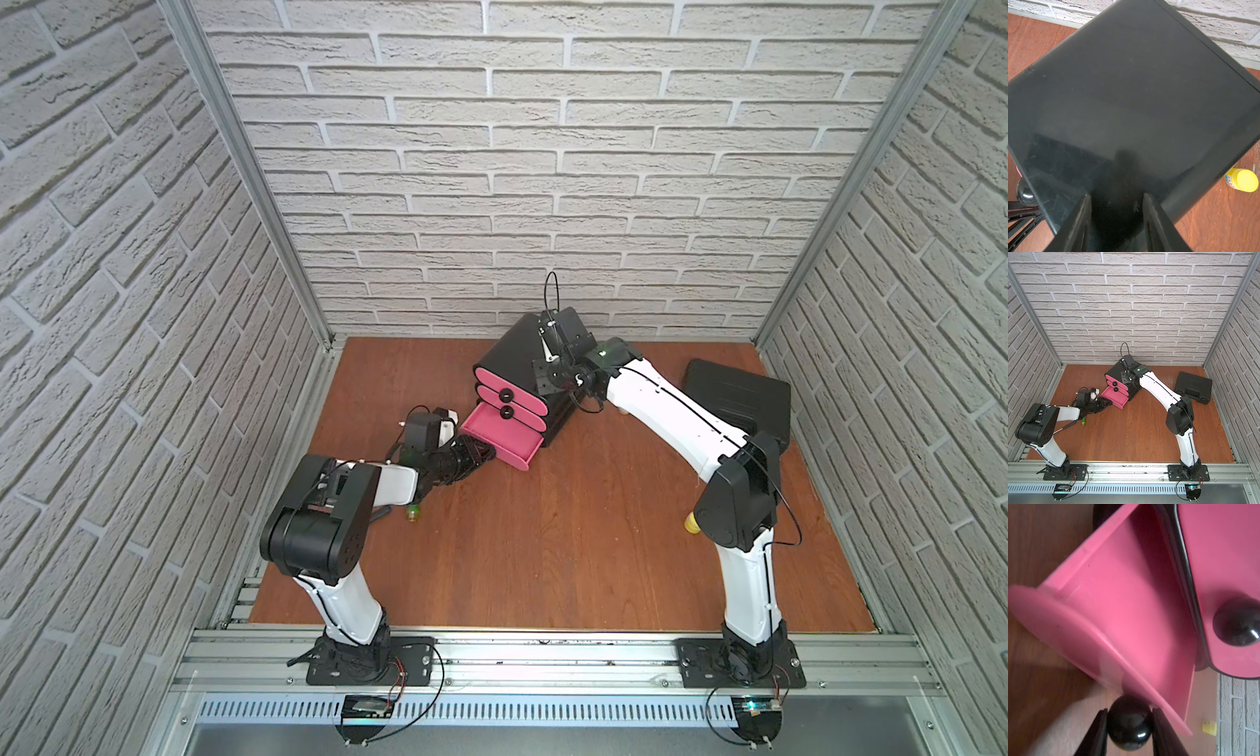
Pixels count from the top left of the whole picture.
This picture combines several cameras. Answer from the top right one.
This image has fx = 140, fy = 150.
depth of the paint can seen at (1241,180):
256 millimeters.
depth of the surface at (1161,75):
132 millimeters.
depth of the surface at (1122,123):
116 millimeters.
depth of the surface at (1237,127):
121 millimeters.
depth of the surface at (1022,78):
129 millimeters.
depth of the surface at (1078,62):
134 millimeters.
